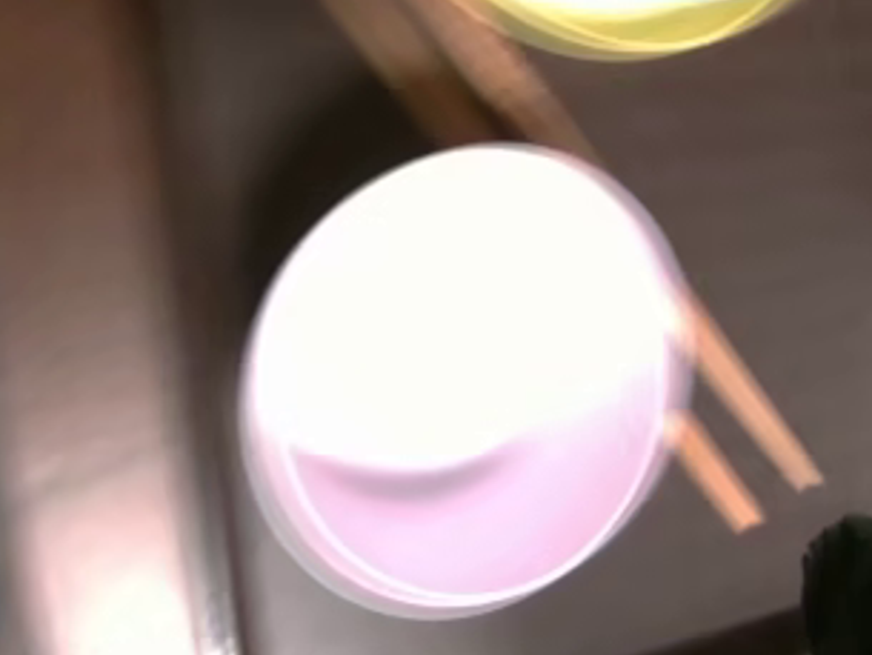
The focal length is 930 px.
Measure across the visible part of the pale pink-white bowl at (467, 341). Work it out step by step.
Actual span ≈ 12.2 cm
Edges: (464, 150), (464, 613)
Apparent span = 613 - 150 = 463 px
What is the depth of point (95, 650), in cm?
26.0
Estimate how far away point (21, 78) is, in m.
0.243
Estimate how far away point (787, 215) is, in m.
0.323
